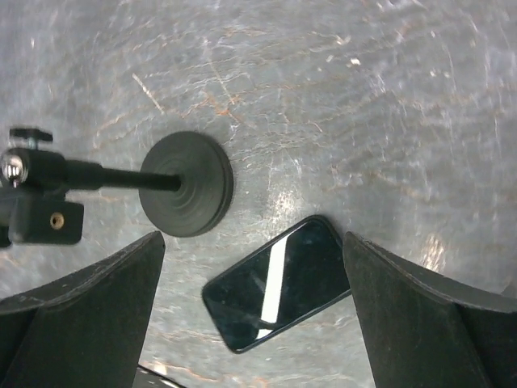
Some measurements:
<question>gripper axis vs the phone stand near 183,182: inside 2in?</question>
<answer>no</answer>
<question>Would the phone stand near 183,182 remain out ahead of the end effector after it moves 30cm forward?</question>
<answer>no</answer>
